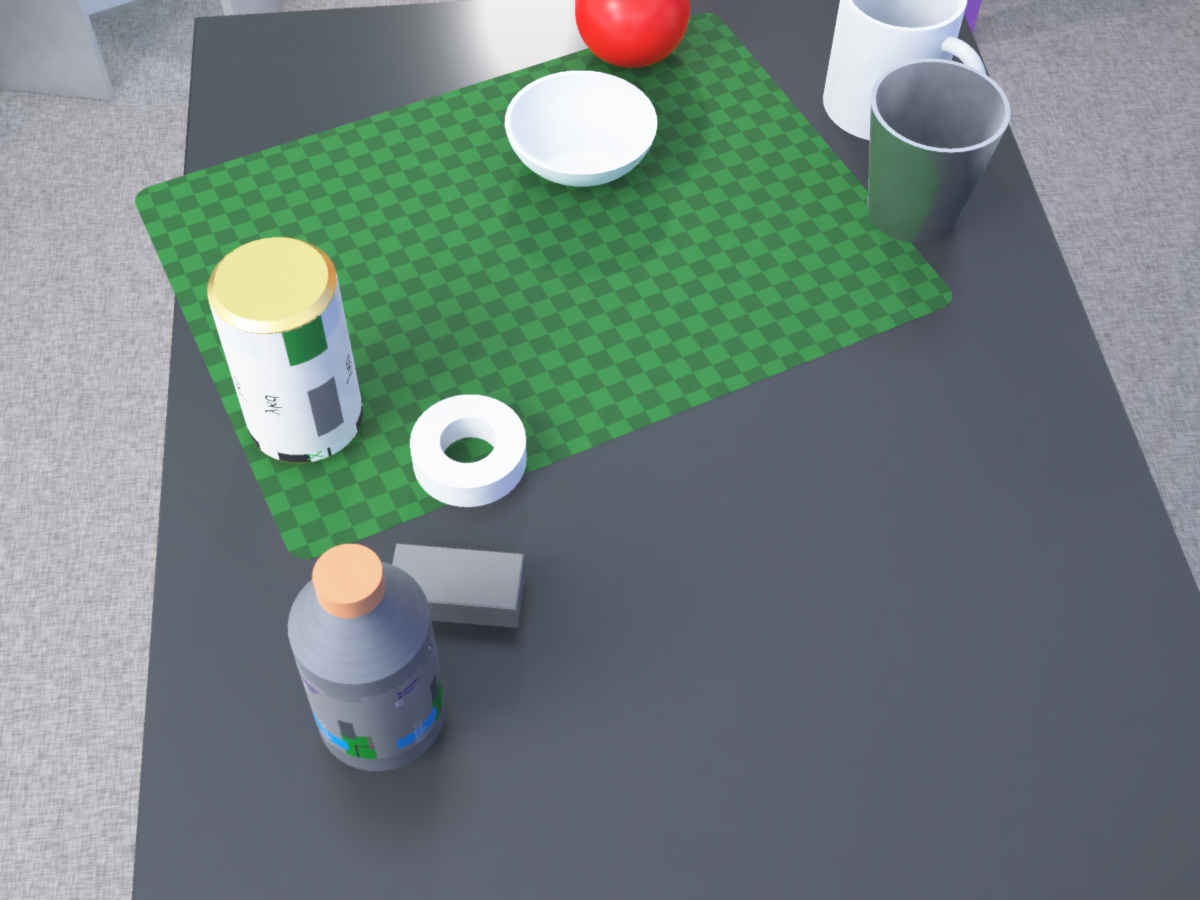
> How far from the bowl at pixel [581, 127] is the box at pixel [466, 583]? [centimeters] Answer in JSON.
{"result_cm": 37.2}
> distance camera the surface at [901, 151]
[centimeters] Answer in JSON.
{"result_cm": 87.0}
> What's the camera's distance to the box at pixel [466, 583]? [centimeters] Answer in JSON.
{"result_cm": 76.2}
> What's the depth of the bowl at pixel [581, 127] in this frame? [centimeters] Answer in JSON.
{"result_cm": 99.0}
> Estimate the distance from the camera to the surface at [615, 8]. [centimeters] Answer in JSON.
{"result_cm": 97.6}
